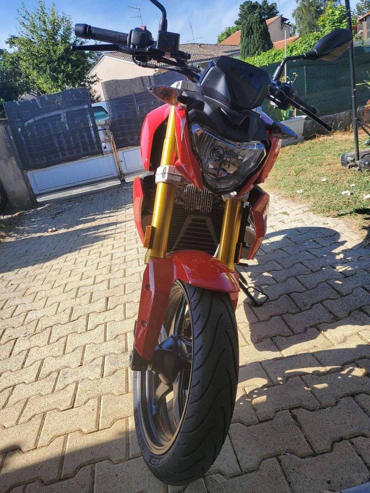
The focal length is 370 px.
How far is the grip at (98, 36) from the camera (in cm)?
105.2
